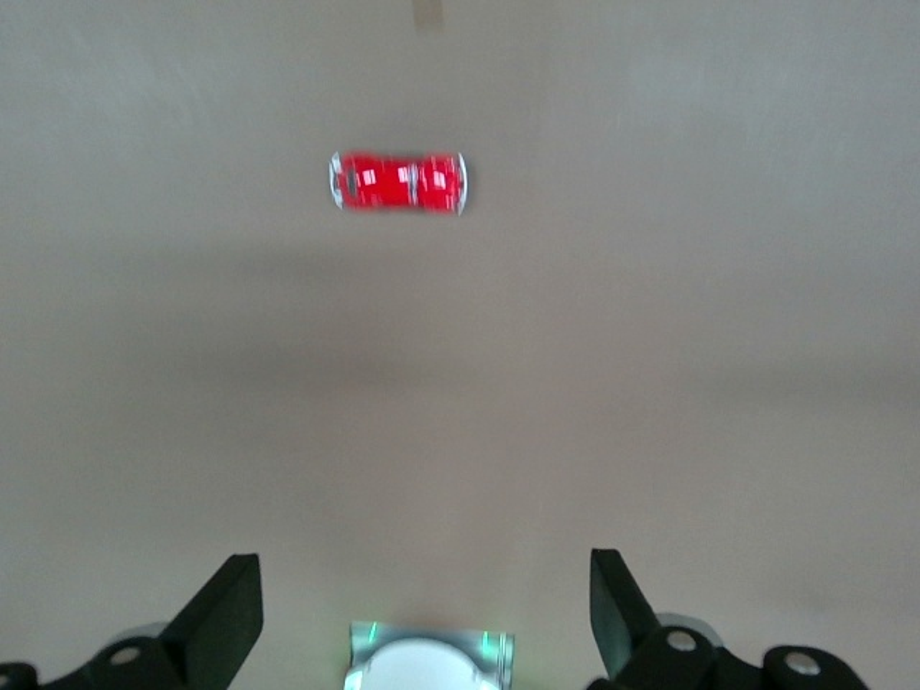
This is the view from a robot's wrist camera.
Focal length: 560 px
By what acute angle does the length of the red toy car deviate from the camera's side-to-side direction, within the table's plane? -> 0 degrees
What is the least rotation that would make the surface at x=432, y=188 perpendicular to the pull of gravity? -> 11 degrees
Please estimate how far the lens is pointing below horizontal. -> 70 degrees
